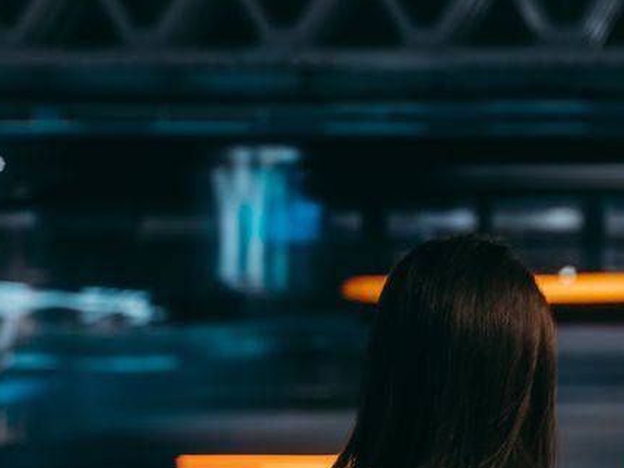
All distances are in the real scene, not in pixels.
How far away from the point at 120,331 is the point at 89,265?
1.79ft

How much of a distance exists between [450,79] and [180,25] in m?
5.11

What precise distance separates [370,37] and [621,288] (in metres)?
16.5

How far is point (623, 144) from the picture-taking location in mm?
10208

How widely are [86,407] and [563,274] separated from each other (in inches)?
150

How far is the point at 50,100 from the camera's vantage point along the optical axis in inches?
461

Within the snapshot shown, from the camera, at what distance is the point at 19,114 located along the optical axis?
37.7 feet

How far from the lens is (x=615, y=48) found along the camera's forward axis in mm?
19417

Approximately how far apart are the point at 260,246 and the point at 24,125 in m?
2.19

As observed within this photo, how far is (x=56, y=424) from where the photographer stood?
11.2 metres

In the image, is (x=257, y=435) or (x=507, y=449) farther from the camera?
(x=257, y=435)

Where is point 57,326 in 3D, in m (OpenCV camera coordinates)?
(-1.91, 0.71, 11.00)

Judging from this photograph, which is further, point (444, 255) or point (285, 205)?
point (285, 205)

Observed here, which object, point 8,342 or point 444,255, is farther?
point 8,342

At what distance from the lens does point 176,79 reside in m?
19.6

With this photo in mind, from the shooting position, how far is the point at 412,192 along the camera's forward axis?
10.4m

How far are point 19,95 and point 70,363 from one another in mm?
2434

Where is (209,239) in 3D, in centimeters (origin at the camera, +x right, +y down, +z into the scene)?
(-75, 4, 1078)

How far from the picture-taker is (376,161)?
10558mm

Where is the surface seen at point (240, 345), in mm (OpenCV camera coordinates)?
(-526, 834, 10676)

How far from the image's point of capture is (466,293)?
5.25 feet
